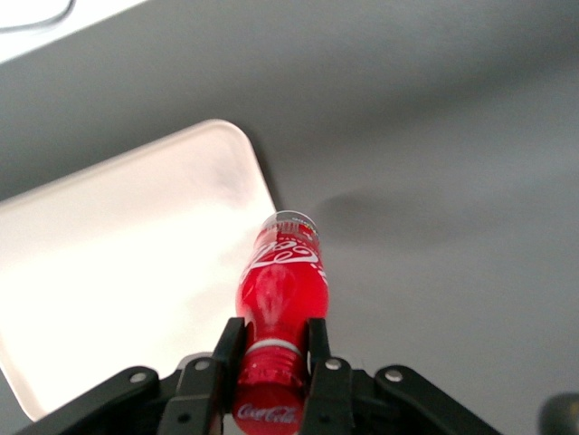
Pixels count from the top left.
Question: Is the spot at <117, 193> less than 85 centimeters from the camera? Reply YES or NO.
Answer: YES

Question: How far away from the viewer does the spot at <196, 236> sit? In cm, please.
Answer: 37.5

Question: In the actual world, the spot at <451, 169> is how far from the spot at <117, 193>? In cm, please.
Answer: 35.0

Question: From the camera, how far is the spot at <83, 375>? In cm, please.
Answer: 41.2

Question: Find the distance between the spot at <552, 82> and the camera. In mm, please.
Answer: 332

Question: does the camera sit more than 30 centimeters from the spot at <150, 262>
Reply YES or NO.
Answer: YES

